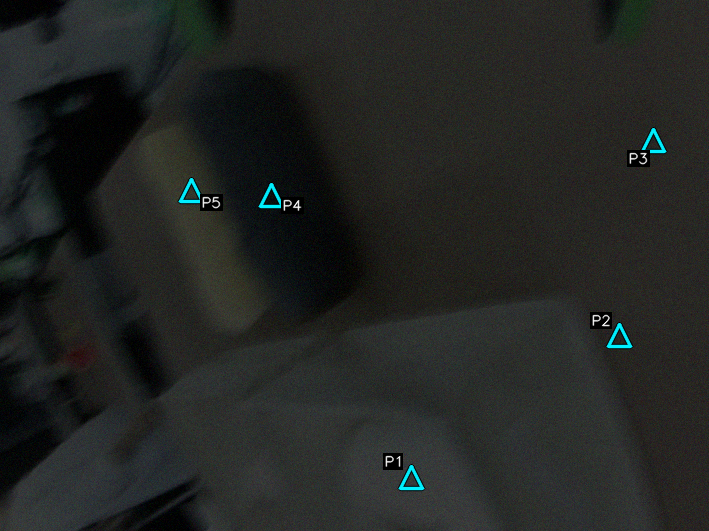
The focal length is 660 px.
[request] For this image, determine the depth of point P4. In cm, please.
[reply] 52.0
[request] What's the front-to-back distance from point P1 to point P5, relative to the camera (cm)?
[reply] 14.2
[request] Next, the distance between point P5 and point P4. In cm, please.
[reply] 16.7
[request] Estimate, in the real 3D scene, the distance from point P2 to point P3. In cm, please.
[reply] 13.4
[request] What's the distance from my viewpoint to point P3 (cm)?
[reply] 32.7
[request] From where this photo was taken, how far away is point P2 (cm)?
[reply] 39.9
